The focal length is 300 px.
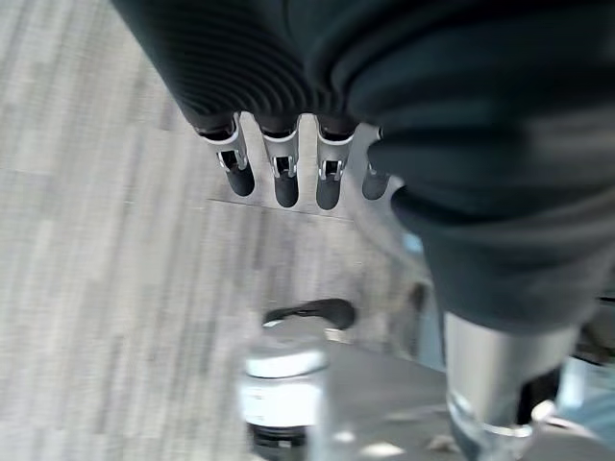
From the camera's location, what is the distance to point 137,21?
6.5 centimetres

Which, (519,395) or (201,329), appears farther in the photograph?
(201,329)

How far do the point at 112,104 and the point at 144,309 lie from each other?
0.39m

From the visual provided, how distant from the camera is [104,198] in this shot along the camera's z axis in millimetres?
550

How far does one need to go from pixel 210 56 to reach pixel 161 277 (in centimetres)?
54.6

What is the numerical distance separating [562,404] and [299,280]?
39.7 cm

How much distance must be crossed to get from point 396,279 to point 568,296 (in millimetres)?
536

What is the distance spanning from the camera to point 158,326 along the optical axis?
0.54m

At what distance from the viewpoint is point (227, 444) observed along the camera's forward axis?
53.2 cm

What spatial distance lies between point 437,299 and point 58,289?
65.2cm

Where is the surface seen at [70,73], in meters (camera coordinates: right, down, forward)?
(-0.464, -0.332, 0.572)

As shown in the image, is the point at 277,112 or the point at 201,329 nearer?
the point at 277,112

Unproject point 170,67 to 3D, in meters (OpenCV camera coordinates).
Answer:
(-0.036, -0.045, 0.076)

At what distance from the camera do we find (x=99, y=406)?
1.694 feet

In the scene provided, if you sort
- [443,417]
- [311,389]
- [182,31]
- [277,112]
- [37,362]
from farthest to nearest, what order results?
[37,362] > [311,389] > [443,417] > [277,112] > [182,31]

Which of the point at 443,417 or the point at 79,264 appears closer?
the point at 443,417

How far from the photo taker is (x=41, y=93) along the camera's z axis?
56.1 centimetres

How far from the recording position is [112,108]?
57.1cm

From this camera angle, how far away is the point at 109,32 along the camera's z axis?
23.20 inches

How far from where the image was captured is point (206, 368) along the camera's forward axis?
53.8 centimetres

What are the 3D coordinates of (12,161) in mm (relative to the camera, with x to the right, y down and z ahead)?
(-544, -155, 540)

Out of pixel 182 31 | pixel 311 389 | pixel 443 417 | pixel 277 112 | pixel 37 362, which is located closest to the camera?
pixel 182 31
